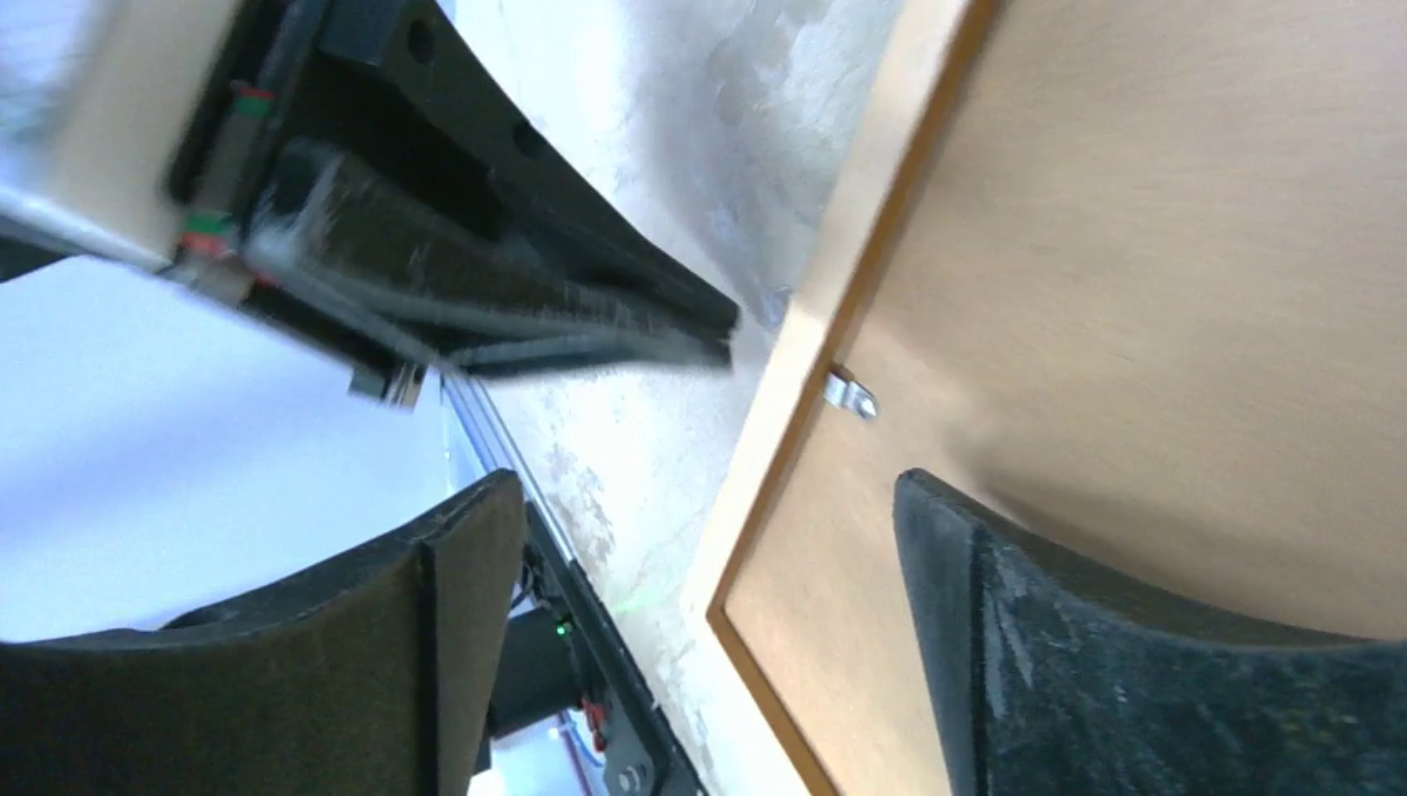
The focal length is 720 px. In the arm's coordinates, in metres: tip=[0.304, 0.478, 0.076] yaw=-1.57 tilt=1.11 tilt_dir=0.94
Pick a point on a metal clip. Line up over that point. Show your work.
Metal clip: at (847, 393)
Going straight down, the gripper lands at: (884, 437)
Error right in the image ~ -0.012 m
Error up in the image ~ 0.007 m
Image right, in the arm's axes = (cos(yaw), sin(yaw)) = (cos(-1.57), sin(-1.57)) = (0.001, -1.000)
Image up, in the arm's axes = (-sin(yaw), cos(yaw)) = (1.000, 0.001)
Move = error right * image right + error up * image up = -0.012 * (0.001, -1.000) + 0.007 * (1.000, 0.001) = (0.007, 0.012) m
Goal = tip + move = (0.304, 0.478) + (0.007, 0.012) = (0.311, 0.490) m
Distance to move = sqrt(0.007**2 + 0.012**2) = 0.014 m
Lined up to begin with (within 0.02 m)? 0.014 < 0.02, so yes
